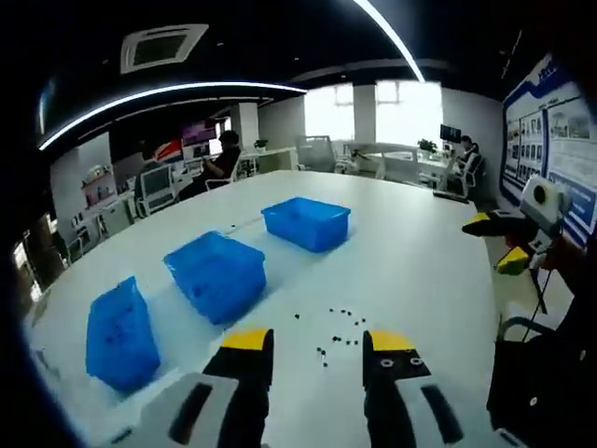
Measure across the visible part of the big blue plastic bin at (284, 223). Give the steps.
Real size ≈ 18.2 cm
Opposite edges: (263, 214), (346, 233)
Size in pixels = √((346 − 263)² + (233 − 214)²) = 85 px
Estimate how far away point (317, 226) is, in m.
0.338
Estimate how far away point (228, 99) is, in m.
3.689
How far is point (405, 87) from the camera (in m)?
3.030
